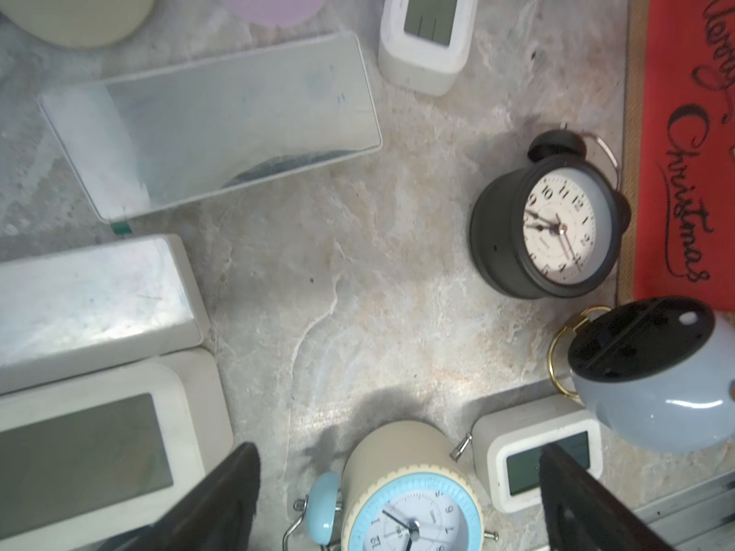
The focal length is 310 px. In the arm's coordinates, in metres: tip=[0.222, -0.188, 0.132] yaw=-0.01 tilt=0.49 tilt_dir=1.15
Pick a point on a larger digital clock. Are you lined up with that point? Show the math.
Larger digital clock: at (81, 453)
Spot straight below the gripper: (370, 354)
Gap right in the picture: about -0.136 m
Gap up in the picture: about -0.024 m
Picture right, in the arm's axes = (cos(yaw), sin(yaw)) = (cos(-0.01), sin(-0.01)) = (1.000, -0.010)
Picture up, in the arm's axes = (-sin(yaw), cos(yaw)) = (0.010, 1.000)
Move = gap right * picture right + gap up * picture up = -0.136 * (1.000, -0.010) + (-0.024) * (0.010, 1.000) = (-0.136, -0.023) m
New position = tip + move = (0.222, -0.188) + (-0.136, -0.023) = (0.086, -0.211) m
Length of the move = sqrt((-0.136)^2 + (-0.023)^2) = 0.138 m
Lined up (within 0.02 m)? 0.138 >= 0.02, so no
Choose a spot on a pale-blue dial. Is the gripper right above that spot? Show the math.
Pale-blue dial: at (410, 497)
Spot straight below the gripper: (370, 354)
Gap right in the picture: about 0.020 m
Gap up in the picture: about -0.068 m
Picture right, in the arm's axes = (cos(yaw), sin(yaw)) = (cos(-0.01), sin(-0.01)) = (1.000, -0.010)
Picture up, in the arm's axes = (-sin(yaw), cos(yaw)) = (0.010, 1.000)
Move = gap right * picture right + gap up * picture up = 0.020 * (1.000, -0.010) + (-0.068) * (0.010, 1.000) = (0.019, -0.068) m
New position = tip + move = (0.222, -0.188) + (0.019, -0.068) = (0.241, -0.256) m
Length of the move = sqrt(0.019^2 + (-0.068)^2) = 0.071 m
Lined up (within 0.02 m)? 0.071 >= 0.02, so no
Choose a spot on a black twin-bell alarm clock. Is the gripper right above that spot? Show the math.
Black twin-bell alarm clock: at (538, 229)
Spot straight below the gripper: (370, 354)
Gap right in the picture: about 0.100 m
Gap up in the picture: about 0.077 m
Picture right, in the arm's axes = (cos(yaw), sin(yaw)) = (cos(-0.01), sin(-0.01)) = (1.000, -0.010)
Picture up, in the arm's axes = (-sin(yaw), cos(yaw)) = (0.010, 1.000)
Move = gap right * picture right + gap up * picture up = 0.100 * (1.000, -0.010) + 0.077 * (0.010, 1.000) = (0.101, 0.076) m
New position = tip + move = (0.222, -0.188) + (0.101, 0.076) = (0.323, -0.112) m
Length of the move = sqrt(0.101^2 + 0.076^2) = 0.126 m
Lined up (within 0.02 m)? 0.126 >= 0.02, so no
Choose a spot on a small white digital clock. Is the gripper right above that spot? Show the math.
Small white digital clock: at (424, 42)
Spot straight below the gripper: (370, 354)
Gap right in the picture: about 0.029 m
Gap up in the picture: about 0.177 m
Picture right, in the arm's axes = (cos(yaw), sin(yaw)) = (cos(-0.01), sin(-0.01)) = (1.000, -0.010)
Picture up, in the arm's axes = (-sin(yaw), cos(yaw)) = (0.010, 1.000)
Move = gap right * picture right + gap up * picture up = 0.029 * (1.000, -0.010) + 0.177 * (0.010, 1.000) = (0.031, 0.177) m
New position = tip + move = (0.222, -0.188) + (0.031, 0.177) = (0.253, -0.011) m
Length of the move = sqrt(0.031^2 + 0.177^2) = 0.180 m
Lined up (within 0.02 m)? 0.180 >= 0.02, so no
